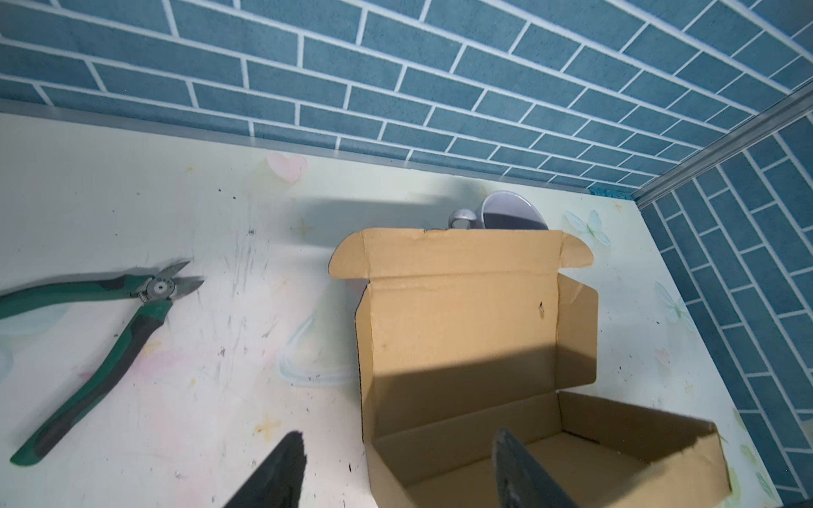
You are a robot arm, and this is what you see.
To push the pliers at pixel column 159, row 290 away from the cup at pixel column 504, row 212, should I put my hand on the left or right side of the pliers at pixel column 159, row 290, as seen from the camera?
right
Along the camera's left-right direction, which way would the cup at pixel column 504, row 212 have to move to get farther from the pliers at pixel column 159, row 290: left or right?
right
